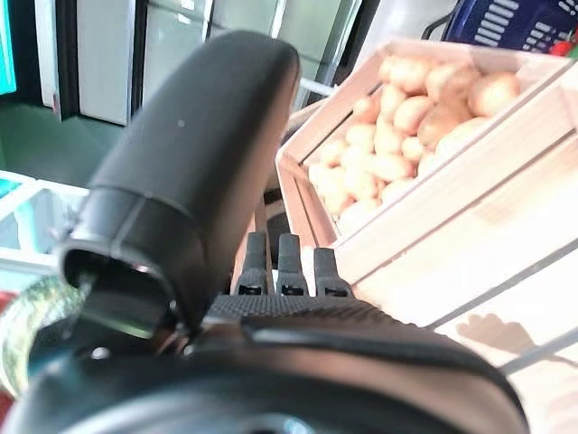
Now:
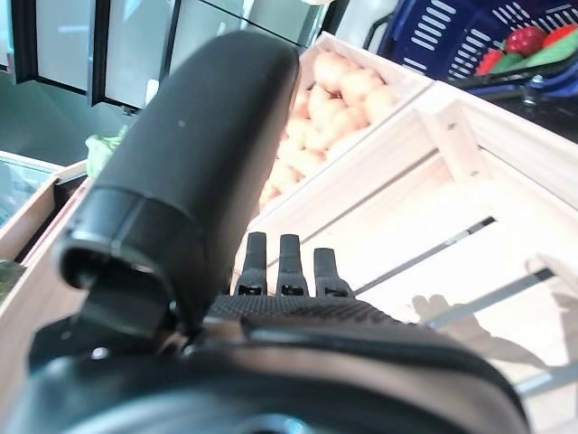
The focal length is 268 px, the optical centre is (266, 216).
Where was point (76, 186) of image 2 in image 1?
hidden
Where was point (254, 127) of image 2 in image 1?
on the gripper
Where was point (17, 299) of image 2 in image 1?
hidden
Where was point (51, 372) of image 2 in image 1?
on the gripper
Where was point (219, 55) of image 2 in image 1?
on the gripper
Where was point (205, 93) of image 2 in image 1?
on the gripper
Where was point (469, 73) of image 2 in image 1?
hidden
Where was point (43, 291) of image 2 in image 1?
hidden
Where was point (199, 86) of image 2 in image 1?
on the gripper
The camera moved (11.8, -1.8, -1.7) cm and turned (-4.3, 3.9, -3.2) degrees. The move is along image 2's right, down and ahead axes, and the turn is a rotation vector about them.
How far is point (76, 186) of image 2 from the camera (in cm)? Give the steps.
In image 1: hidden, so can't triangulate
Depth ≈ 78.4 cm
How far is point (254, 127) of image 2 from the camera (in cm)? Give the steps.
In image 1: it moves with the camera, so can't triangulate
Depth ≈ 6.5 cm
